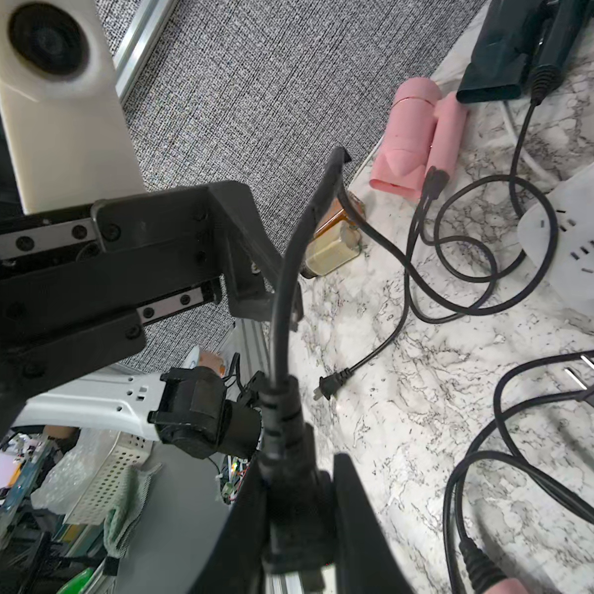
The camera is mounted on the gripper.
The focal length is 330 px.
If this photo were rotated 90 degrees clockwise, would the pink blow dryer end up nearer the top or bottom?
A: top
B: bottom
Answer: B: bottom
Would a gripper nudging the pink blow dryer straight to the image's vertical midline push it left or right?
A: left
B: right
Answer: A: left
